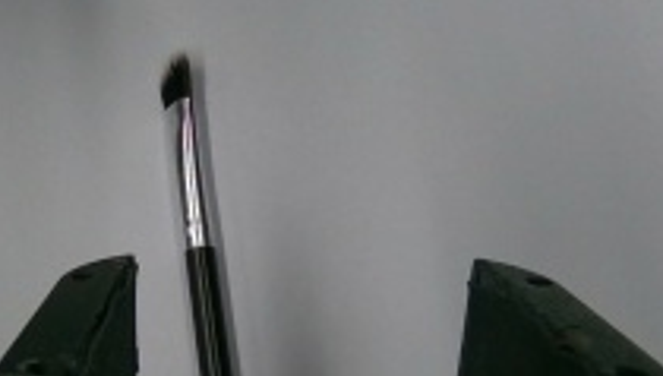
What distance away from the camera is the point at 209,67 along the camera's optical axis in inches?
7.41

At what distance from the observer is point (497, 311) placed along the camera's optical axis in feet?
0.305

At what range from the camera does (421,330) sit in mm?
165

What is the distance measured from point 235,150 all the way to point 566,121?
0.282 ft

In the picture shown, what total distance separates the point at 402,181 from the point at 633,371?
0.356 feet

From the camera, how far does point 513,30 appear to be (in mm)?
200

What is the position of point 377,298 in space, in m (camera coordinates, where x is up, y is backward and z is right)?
(-0.027, -0.167, 0.011)

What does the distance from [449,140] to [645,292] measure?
0.059m

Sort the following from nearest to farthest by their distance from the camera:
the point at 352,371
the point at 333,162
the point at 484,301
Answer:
1. the point at 484,301
2. the point at 352,371
3. the point at 333,162

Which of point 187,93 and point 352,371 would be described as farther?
point 187,93

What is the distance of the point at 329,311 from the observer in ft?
0.541

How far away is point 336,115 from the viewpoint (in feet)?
0.609

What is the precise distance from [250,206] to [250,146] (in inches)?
0.66

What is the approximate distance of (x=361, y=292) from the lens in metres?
0.167

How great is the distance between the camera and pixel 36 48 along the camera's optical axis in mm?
187

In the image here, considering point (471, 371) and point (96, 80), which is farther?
point (96, 80)

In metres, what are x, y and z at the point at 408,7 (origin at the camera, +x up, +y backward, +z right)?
(0.049, -0.200, 0.020)
